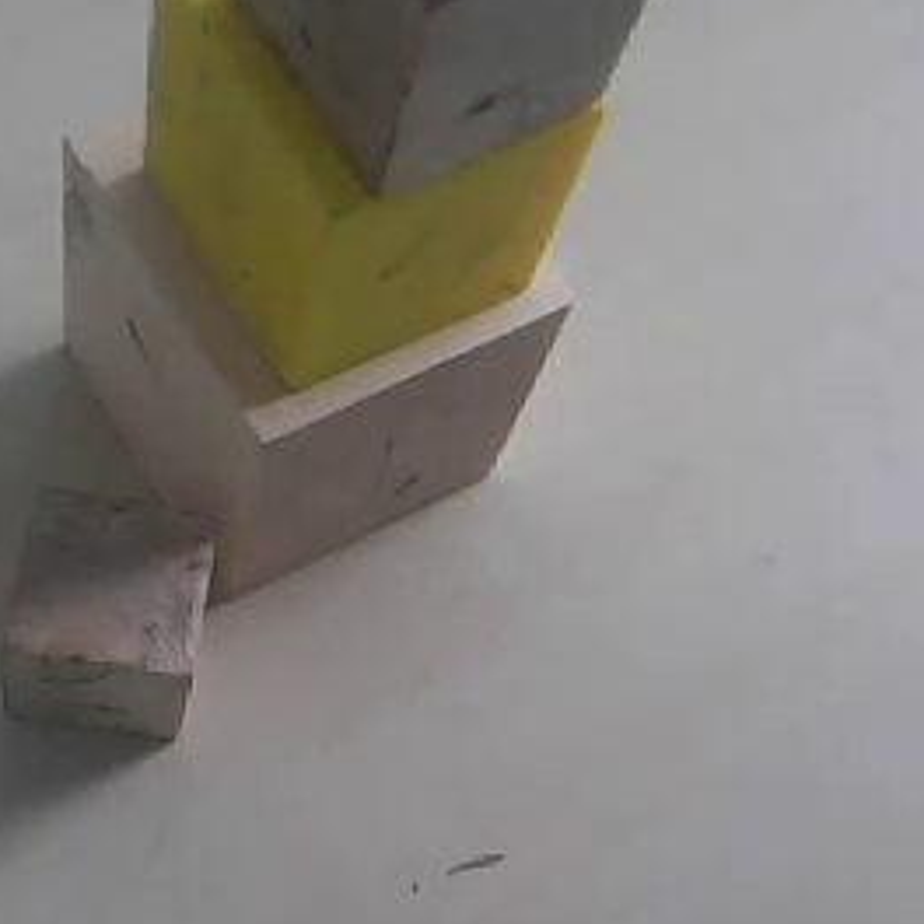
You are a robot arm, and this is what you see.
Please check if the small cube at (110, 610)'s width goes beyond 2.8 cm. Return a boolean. True
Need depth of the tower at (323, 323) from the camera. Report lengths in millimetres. 326 mm
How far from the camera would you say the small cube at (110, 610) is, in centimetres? 35.9 cm
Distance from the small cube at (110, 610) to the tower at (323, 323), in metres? 0.079 m
